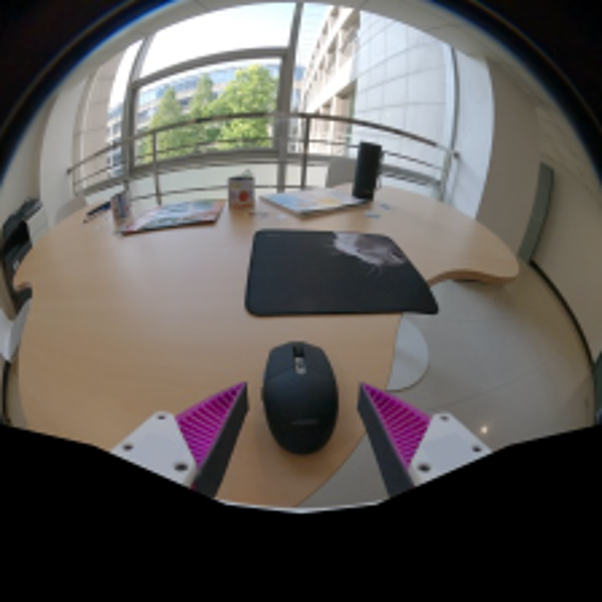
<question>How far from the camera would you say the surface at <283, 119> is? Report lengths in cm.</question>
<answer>It's 141.4 cm away.</answer>
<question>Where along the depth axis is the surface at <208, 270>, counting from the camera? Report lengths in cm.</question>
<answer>Looks like 35.3 cm.</answer>
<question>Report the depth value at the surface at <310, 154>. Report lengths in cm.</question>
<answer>It's roughly 162.7 cm from the lens.</answer>
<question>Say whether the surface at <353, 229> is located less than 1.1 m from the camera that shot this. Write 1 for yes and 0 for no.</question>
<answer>1</answer>
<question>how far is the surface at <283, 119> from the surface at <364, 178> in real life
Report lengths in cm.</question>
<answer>About 127.4 cm.</answer>
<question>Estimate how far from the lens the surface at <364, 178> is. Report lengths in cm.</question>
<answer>About 69.3 cm from the camera.</answer>
